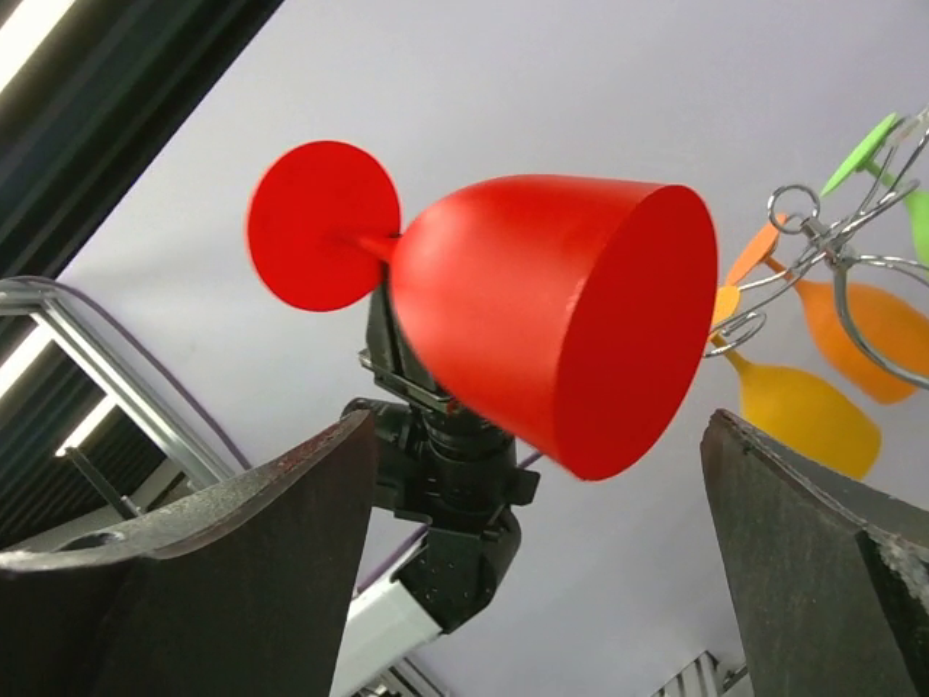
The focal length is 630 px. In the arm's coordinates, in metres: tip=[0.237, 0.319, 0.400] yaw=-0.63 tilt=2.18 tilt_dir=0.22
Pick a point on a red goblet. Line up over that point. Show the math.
Red goblet: pixel (550, 269)
Going straight down, the gripper lands at: (538, 421)
Offset right in the image ≈ 0.027 m
Offset up in the image ≈ 0.000 m
Image right, in the arm's axes = (cos(yaw), sin(yaw)) = (cos(-0.63), sin(-0.63)) = (0.808, -0.589)
Image up, in the arm's axes = (-sin(yaw), cos(yaw)) = (0.589, 0.808)
Move = offset right × image right + offset up × image up = 0.027 × (0.808, -0.589) + 0.000 × (0.589, 0.808) = (0.022, -0.016) m
Goal = tip + move = (0.237, 0.319) + (0.022, -0.016) = (0.259, 0.303) m
Length of the move = √(0.022² + (-0.016)²) = 0.027 m
Lined up to begin with (within 0.02 m)? 0.027 ≥ 0.02, so no
